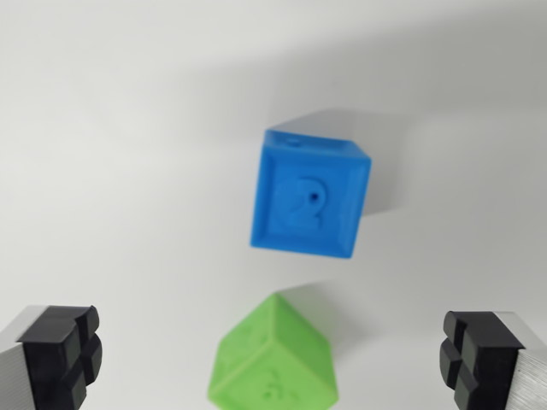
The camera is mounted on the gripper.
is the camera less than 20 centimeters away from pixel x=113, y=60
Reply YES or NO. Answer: NO
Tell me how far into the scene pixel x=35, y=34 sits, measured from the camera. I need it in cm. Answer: 24.4 centimeters
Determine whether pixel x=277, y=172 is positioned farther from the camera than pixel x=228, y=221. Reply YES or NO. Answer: NO
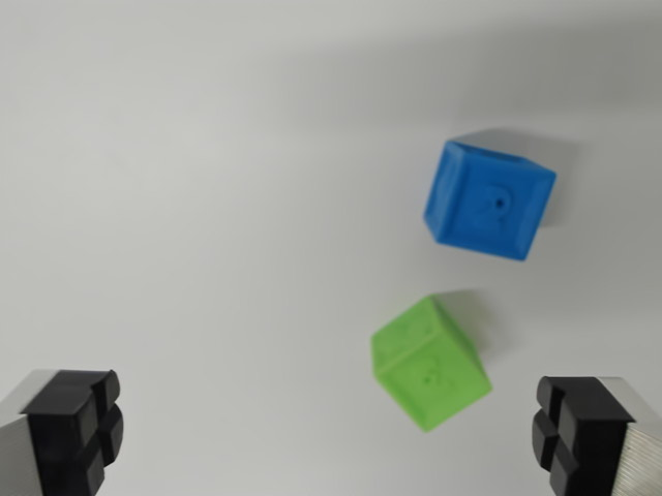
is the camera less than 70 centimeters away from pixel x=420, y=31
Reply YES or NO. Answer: YES
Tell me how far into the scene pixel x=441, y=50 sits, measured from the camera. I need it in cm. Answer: 32.3 centimeters
